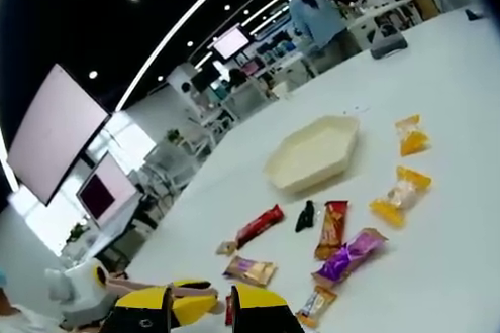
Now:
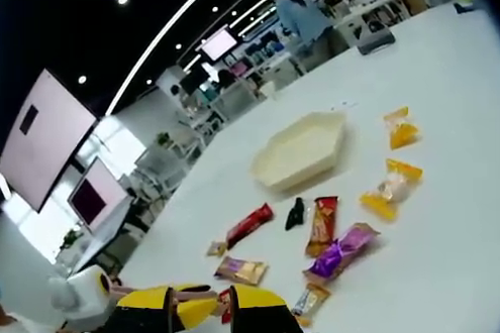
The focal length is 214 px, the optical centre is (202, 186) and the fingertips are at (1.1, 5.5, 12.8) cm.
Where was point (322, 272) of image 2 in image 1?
[331, 275]
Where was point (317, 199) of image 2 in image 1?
[328, 202]
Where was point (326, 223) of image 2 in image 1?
[336, 227]
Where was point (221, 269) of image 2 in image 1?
[231, 269]
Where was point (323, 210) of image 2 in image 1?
[333, 214]
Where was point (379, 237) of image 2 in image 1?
[387, 243]
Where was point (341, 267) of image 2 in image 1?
[349, 271]
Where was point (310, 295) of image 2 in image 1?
[318, 297]
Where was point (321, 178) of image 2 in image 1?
[332, 181]
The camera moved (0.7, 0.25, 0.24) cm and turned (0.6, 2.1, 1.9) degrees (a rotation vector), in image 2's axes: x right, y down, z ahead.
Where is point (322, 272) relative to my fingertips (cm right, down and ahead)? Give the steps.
In image 1: (331, 275)
Lens distortion: too large to triangulate
Estimated depth ≈ 16.6 cm
Right of the camera ≈ 11.3 cm
Down from the camera ≈ 8.1 cm
From the fingertips = (right, down, depth) − fingertips = (11.3, 8.1, 16.6) − (1.1, 5.5, 12.8) = (10.2, 2.6, 3.8) cm
Is that point where the fingertips would close? no
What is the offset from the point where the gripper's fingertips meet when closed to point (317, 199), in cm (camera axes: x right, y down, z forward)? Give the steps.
In image 1: (328, 202)
Lens distortion: too large to triangulate
Estimated depth ≈ 24.8 cm
Right of the camera ≈ 14.9 cm
Down from the camera ≈ 1.6 cm
From the fingertips = (right, down, depth) − fingertips = (14.9, 1.6, 24.8) − (1.1, 5.5, 12.8) = (13.8, -3.9, 12.0) cm
Is that point where the fingertips would close? no
